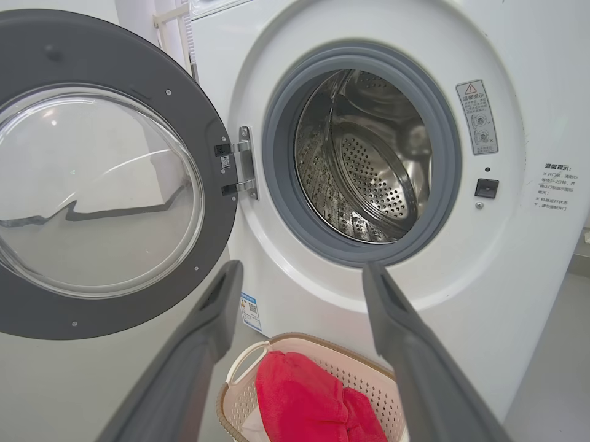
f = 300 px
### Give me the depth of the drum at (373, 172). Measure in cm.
about 84.1 centimeters

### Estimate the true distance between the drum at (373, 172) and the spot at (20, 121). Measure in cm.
about 72.6 centimeters

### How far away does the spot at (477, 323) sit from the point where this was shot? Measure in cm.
about 39.9 centimeters

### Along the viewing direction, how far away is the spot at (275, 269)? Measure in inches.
about 24.9 inches

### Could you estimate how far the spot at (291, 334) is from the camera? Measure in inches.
about 23.7 inches

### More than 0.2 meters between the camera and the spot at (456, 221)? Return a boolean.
true

